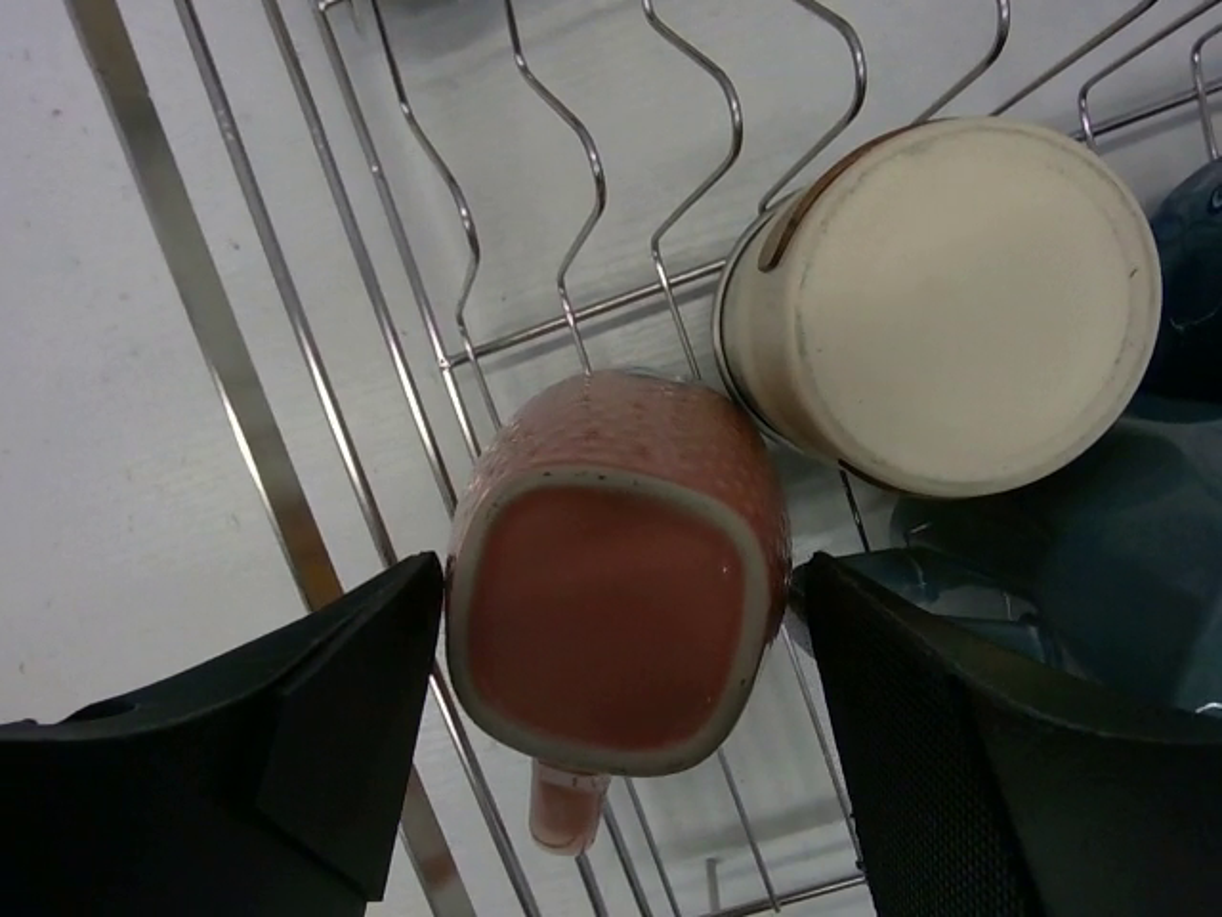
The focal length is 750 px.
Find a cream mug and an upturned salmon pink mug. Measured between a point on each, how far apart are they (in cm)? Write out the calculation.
Cream mug: at (965, 306), depth ≈ 12.5 cm
Upturned salmon pink mug: at (615, 602), depth ≈ 11.5 cm
Offset across the image ≈ 7.6 cm
Depth offset = 12.5 - 11.5 = 1.0 cm
Distance = sqrt(offset across the image^2 + depth offset^2) = sqrt(7.6^2 + 1.0^2) = 7.7 cm
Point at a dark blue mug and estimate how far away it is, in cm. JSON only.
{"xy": [1184, 268], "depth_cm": 19.0}
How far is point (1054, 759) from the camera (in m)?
0.064
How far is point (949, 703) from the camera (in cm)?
8.4
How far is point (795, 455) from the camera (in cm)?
24.1
